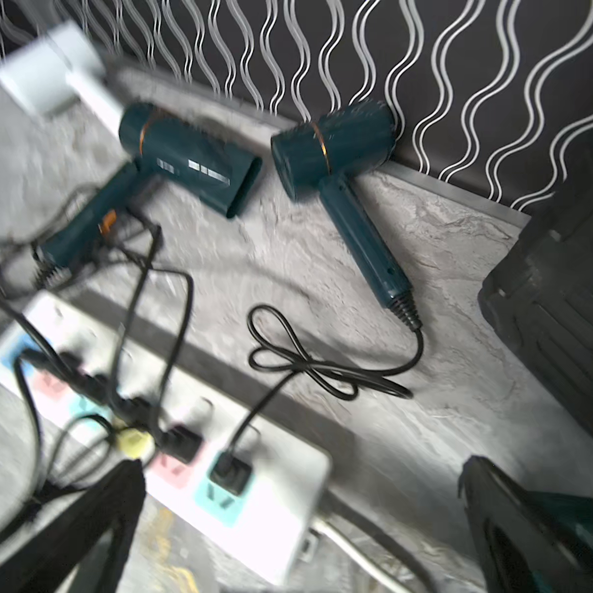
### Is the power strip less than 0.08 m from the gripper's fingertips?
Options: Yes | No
No

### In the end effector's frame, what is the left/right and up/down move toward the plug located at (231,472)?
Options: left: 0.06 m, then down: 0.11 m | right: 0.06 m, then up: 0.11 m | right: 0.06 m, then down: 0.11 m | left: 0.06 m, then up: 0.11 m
left: 0.06 m, then down: 0.11 m

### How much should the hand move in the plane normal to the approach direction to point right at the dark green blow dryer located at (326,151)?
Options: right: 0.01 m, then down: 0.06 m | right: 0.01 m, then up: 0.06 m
right: 0.01 m, then up: 0.06 m

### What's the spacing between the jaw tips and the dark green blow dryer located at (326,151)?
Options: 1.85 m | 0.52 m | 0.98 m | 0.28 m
0.28 m

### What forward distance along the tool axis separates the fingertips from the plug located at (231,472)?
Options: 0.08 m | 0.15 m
0.08 m

